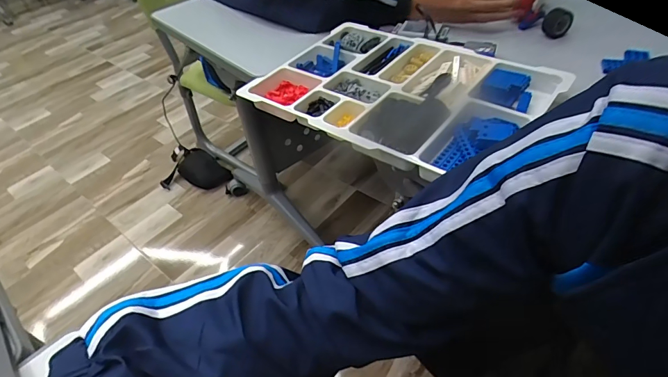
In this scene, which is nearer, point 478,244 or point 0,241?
point 478,244

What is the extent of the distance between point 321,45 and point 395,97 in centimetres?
20.2

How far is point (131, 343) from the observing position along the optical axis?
0.280 metres

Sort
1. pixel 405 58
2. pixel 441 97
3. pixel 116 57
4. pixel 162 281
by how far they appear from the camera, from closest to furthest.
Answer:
pixel 441 97 < pixel 405 58 < pixel 162 281 < pixel 116 57

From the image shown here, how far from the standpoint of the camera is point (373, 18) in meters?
0.707

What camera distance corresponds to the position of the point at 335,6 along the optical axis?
72.2 cm

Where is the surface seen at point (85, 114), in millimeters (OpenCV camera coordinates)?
(-1092, -325, 1756)

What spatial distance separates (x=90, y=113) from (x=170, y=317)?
5.827 ft

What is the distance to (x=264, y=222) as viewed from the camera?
48.74 inches

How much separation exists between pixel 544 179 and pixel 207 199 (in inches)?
48.71

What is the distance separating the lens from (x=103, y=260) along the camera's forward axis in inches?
47.91

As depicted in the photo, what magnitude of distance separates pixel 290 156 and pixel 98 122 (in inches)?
42.69

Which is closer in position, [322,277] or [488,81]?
[322,277]

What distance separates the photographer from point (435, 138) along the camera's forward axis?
18.78 inches

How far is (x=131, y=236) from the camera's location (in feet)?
4.155

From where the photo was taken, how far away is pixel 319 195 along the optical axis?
1.291m

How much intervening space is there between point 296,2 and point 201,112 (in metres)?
0.914

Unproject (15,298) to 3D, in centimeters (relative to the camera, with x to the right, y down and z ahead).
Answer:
(-88.2, 30.5, 110.7)

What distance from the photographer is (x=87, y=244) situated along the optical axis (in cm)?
125.6

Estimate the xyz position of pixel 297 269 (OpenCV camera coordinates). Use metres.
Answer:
(-0.107, 0.237, 1.169)

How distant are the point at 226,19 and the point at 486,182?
0.683 meters

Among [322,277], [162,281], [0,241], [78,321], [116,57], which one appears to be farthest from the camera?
[116,57]

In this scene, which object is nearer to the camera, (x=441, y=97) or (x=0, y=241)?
(x=441, y=97)
